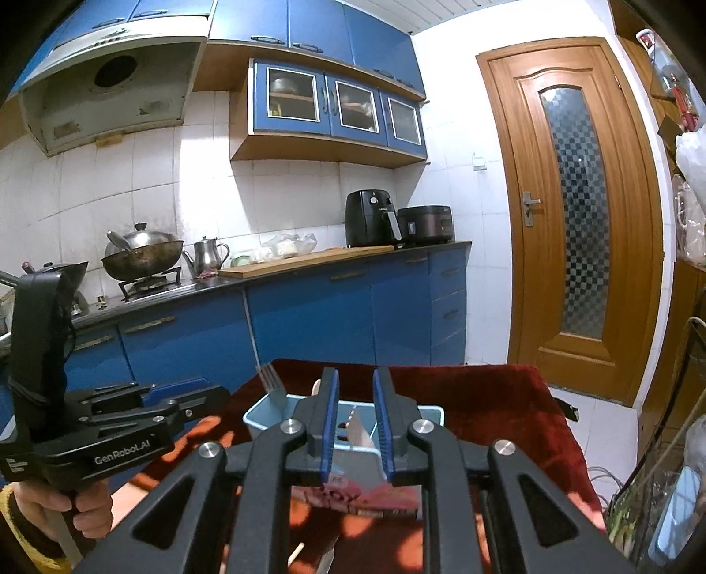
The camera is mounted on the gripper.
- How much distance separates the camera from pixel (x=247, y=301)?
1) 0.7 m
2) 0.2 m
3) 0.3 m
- 1
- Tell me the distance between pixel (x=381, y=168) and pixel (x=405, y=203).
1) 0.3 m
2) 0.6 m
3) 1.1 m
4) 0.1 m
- 1
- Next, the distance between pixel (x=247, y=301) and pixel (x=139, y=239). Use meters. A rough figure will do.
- 0.4 m.
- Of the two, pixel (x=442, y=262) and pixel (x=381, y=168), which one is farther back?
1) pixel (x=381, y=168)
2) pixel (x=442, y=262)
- 1
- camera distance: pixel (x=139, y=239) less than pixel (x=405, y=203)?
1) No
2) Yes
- 2
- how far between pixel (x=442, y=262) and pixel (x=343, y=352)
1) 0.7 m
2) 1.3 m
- 1
